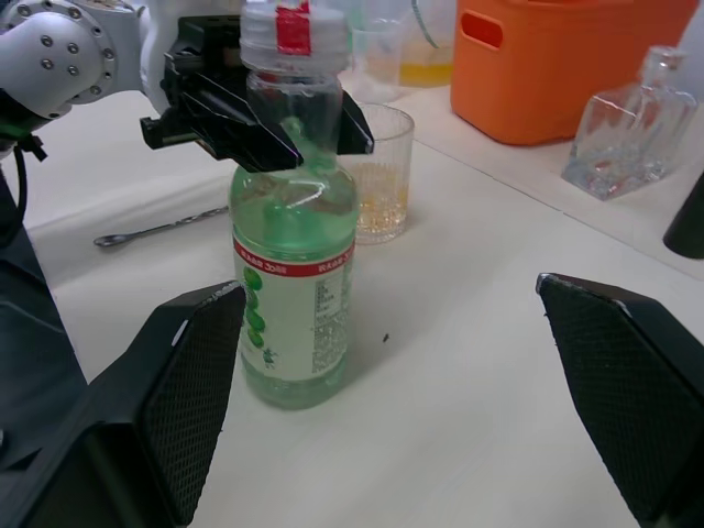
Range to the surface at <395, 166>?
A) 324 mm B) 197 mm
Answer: A
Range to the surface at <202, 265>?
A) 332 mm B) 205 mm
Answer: A
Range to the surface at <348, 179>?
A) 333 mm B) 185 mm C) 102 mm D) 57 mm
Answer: B
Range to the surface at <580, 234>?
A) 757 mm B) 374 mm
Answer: B
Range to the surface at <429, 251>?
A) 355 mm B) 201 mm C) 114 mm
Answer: A
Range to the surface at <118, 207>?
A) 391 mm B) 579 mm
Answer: A
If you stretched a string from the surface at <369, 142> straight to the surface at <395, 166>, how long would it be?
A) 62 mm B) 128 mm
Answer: B
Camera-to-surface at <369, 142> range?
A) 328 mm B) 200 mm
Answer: B
